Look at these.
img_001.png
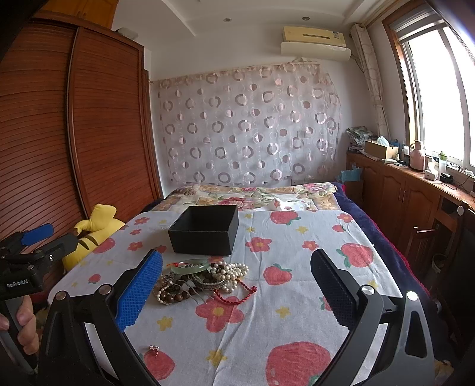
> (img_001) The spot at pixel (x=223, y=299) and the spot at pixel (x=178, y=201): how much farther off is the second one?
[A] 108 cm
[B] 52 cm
[A]
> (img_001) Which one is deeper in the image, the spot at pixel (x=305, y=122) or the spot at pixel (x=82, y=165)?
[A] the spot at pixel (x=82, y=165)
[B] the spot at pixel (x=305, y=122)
[B]
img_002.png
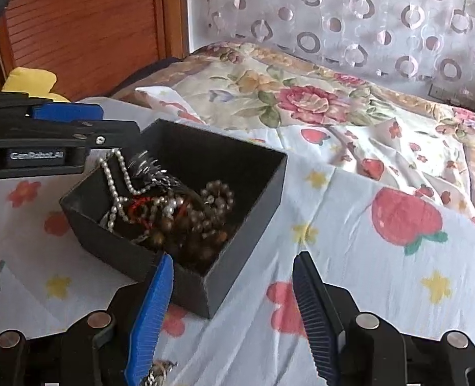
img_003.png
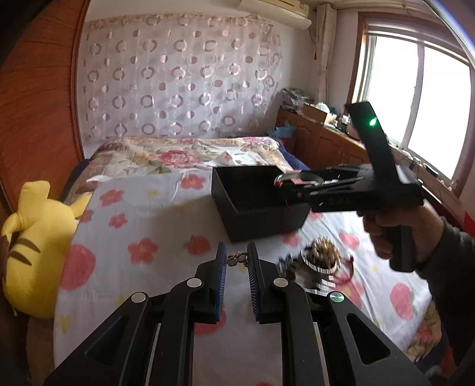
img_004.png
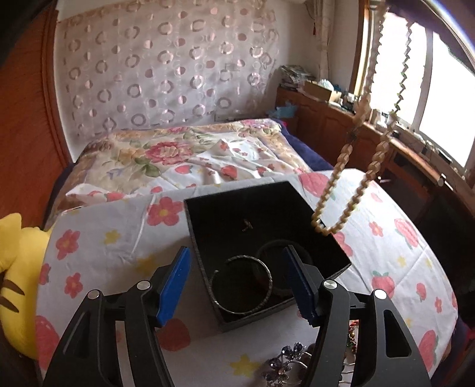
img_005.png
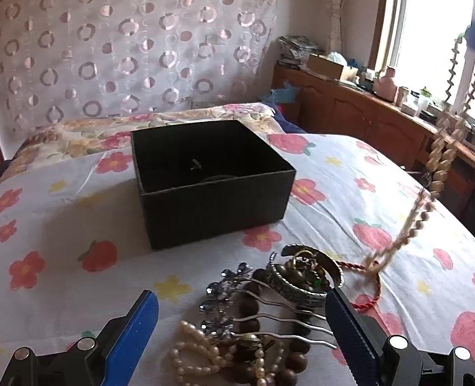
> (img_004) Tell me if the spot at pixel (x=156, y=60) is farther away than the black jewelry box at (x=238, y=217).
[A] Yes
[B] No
[A]
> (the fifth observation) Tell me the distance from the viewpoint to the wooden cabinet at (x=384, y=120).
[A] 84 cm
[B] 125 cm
[B]
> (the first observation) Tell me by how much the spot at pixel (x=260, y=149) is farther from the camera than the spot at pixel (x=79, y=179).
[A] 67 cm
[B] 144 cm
[B]
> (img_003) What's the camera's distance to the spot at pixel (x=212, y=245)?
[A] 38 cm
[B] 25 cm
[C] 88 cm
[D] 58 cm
[B]
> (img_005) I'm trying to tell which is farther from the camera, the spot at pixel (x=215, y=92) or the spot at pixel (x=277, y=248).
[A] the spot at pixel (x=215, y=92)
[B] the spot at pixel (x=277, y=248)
[A]
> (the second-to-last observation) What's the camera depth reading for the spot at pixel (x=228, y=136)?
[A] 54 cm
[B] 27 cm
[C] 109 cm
[C]
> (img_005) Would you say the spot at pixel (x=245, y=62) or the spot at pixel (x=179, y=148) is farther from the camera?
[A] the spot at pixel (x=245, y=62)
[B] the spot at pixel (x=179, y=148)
[A]
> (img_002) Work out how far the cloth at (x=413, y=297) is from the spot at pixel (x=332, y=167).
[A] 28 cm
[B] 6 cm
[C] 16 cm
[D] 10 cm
[C]
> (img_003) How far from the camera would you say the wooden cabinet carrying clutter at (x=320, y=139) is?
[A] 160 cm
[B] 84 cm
[A]
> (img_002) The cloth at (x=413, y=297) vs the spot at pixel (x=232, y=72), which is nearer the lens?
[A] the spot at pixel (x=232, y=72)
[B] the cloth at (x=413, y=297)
[B]
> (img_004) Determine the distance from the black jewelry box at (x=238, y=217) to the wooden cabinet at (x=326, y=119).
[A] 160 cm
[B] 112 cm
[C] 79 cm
[A]
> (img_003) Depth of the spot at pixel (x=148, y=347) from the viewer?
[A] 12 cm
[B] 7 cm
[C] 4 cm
[C]
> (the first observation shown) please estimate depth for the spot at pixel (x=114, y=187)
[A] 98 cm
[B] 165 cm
[A]
